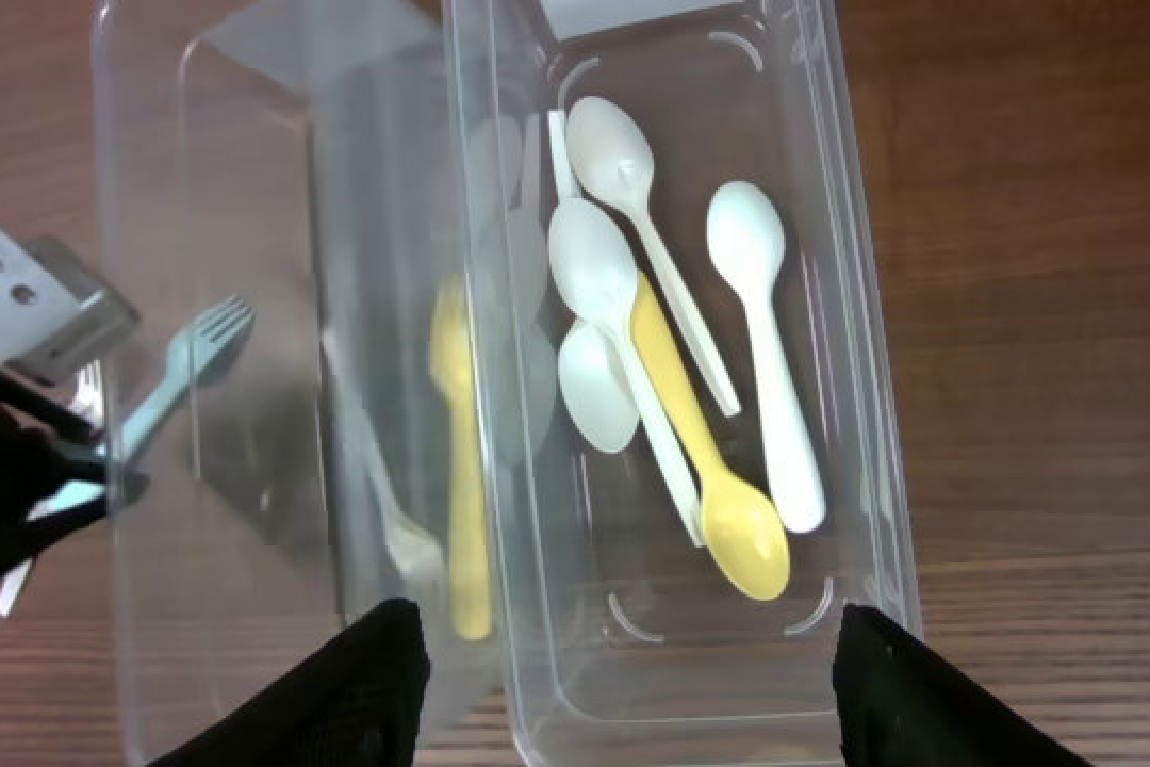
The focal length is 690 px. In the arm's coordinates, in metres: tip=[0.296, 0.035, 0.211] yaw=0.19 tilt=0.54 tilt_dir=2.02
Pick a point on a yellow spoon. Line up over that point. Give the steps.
Yellow spoon: pixel (697, 461)
Where the gripper would land: (702, 504)
Error right in the image ≈ -0.002 m
Error up in the image ≈ 0.019 m
Image right, in the arm's axes = (cos(yaw), sin(yaw)) = (cos(0.19), sin(0.19)) = (0.982, 0.189)
Image up, in the arm's axes = (-sin(yaw), cos(yaw)) = (-0.189, 0.982)
Move = error right × image right + error up × image up = -0.002 × (0.982, 0.189) + 0.019 × (-0.189, 0.982) = (-0.006, 0.018) m
Goal = tip + move = (0.296, 0.035) + (-0.006, 0.018) = (0.290, 0.053) m
Length of the move = √((-0.006)² + 0.018²) = 0.019 m
Lined up before moving (within 0.02 m)? 0.019 < 0.02, so yes
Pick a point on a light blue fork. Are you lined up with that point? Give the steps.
Light blue fork: pixel (177, 365)
Where the gripper would land: (702, 504)
Error right in the image ≈ -0.279 m
Error up in the image ≈ 0.066 m
Image right, in the arm's axes = (cos(yaw), sin(yaw)) = (cos(0.19), sin(0.19)) = (0.982, 0.189)
Image up, in the arm's axes = (-sin(yaw), cos(yaw)) = (-0.189, 0.982)
Move = error right × image right + error up × image up = -0.279 × (0.982, 0.189) + 0.066 × (-0.189, 0.982) = (-0.286, 0.012) m
Goal = tip + move = (0.296, 0.035) + (-0.286, 0.012) = (0.010, 0.047) m
Length of the move = √((-0.286)² + 0.012²) = 0.286 m
Lined up (within 0.02 m)? 0.286 ≥ 0.02, so no
